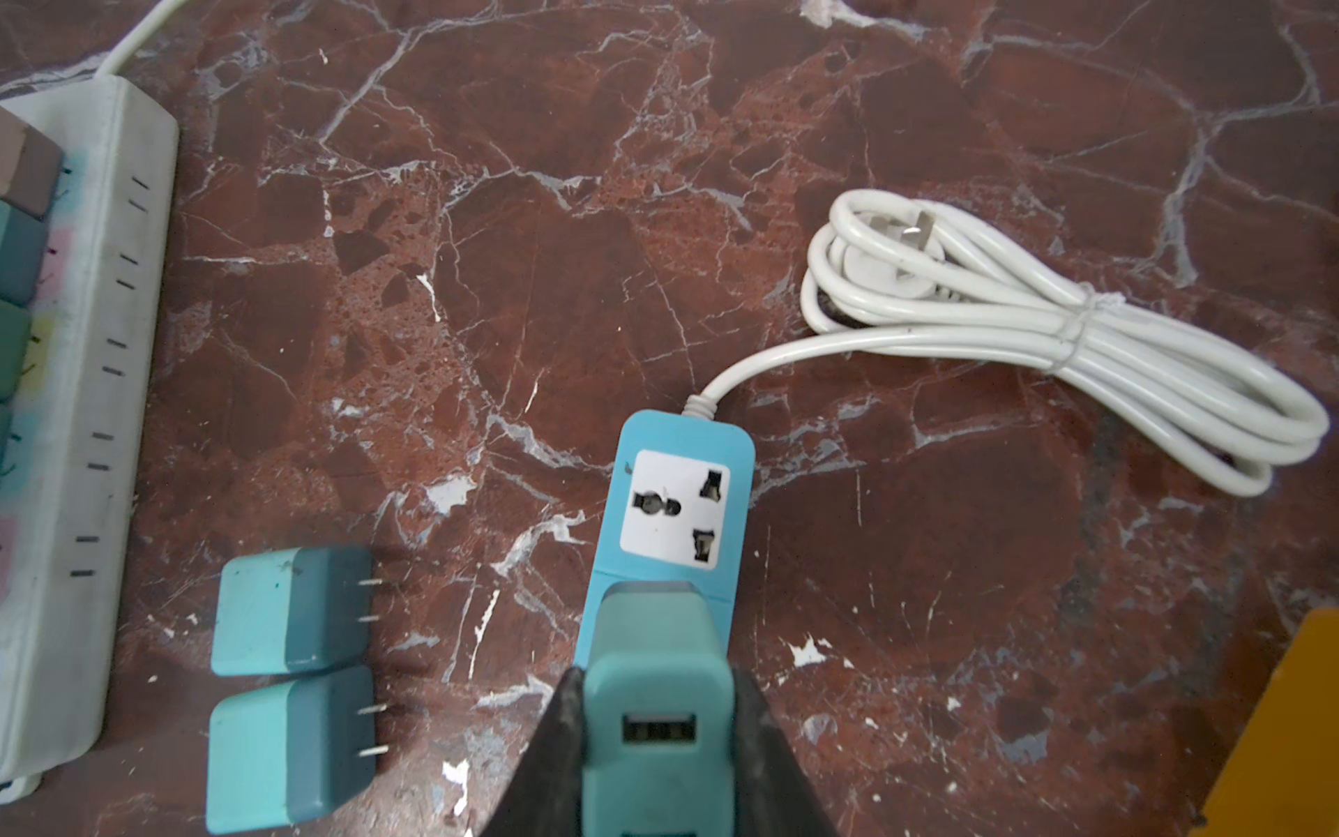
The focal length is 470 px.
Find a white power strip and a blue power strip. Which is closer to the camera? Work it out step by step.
White power strip: pixel (95, 326), depth ≈ 21.3 cm
Blue power strip: pixel (681, 536), depth ≈ 16.2 cm
Depths: 16.2 < 21.3
Closer to the camera: blue power strip
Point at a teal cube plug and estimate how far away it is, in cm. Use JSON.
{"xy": [295, 597], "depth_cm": 17.3}
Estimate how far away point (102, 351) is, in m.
0.213
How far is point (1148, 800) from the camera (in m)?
0.158
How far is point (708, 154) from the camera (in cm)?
23.3
